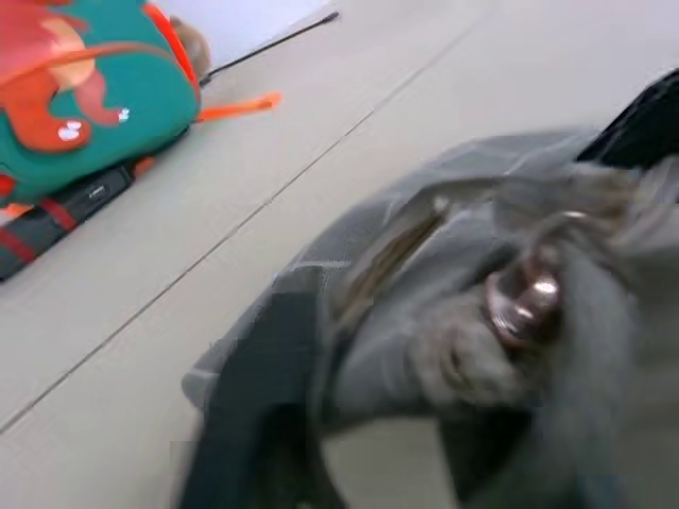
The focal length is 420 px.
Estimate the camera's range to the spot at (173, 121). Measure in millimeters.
416
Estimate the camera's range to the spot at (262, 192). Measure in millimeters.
296
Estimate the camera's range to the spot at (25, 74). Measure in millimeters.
337
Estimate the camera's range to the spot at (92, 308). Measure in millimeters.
263
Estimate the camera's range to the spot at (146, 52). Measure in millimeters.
401
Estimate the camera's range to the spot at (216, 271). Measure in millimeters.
245
